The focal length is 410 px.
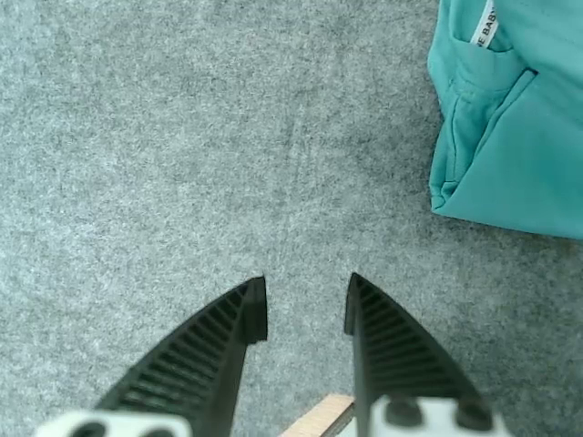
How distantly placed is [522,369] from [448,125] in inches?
5.68

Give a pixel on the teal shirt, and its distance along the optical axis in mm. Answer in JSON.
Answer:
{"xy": [510, 119], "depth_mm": 199}

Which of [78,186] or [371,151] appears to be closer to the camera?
[371,151]

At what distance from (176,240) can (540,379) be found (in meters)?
0.23

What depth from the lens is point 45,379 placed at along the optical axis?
0.888ft

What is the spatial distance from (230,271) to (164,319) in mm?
53

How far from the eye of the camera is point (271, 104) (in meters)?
0.24

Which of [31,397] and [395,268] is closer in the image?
[395,268]

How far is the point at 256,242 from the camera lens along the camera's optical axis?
0.25 metres

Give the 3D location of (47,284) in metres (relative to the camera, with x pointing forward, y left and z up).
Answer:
(0.267, 0.156, -0.042)

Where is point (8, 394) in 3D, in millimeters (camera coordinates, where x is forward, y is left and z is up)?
(275, 189, -118)

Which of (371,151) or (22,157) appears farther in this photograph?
(22,157)

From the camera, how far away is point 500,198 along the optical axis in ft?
0.68

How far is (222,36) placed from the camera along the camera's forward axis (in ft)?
0.79

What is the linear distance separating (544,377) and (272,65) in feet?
0.77

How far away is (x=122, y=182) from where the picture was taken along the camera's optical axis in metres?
0.26

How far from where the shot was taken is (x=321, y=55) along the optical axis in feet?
0.77

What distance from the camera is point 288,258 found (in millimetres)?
245
